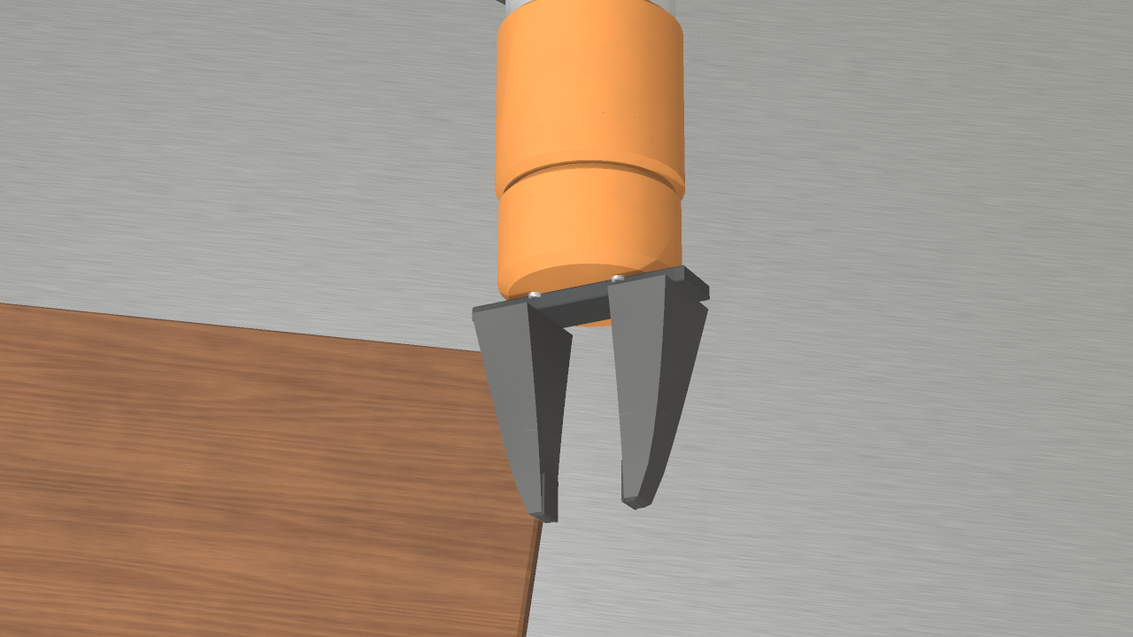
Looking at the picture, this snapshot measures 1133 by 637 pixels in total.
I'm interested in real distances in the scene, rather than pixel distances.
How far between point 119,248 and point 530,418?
4.044 feet

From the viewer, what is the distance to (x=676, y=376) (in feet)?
3.233

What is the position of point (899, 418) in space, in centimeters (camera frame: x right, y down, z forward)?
(25.1, 7.6, 208.5)

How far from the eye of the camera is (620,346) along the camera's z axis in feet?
3.226

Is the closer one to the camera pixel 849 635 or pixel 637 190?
pixel 637 190

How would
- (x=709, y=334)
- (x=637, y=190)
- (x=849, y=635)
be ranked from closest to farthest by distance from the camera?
1. (x=637, y=190)
2. (x=849, y=635)
3. (x=709, y=334)

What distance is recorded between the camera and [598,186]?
993mm

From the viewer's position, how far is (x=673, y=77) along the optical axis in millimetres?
1028

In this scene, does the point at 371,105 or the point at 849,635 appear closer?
the point at 849,635

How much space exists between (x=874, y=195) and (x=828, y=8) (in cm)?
19.2

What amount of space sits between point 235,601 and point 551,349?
0.359 meters

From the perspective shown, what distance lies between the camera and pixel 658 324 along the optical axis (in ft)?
3.208

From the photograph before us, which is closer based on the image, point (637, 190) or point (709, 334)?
point (637, 190)

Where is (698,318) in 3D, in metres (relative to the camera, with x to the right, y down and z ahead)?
(0.048, 0.000, 1.001)

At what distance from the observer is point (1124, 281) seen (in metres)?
2.149

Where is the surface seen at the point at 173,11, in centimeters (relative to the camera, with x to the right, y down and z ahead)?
(-32.6, -25.5, 230.4)

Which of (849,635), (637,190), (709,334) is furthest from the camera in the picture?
(709,334)

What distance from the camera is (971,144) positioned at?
7.287ft

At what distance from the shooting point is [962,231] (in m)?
2.176

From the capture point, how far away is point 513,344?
39.51 inches

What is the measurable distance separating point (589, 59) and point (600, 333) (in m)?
1.124

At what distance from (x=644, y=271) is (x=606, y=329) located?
1139mm

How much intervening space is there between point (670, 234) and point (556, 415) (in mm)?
78
